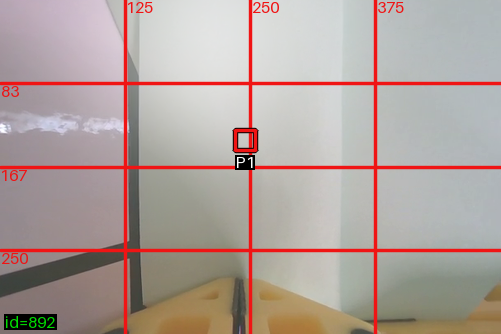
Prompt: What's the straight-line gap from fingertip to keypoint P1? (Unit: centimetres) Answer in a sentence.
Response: Keypoint P1 is 4.4 cm away.

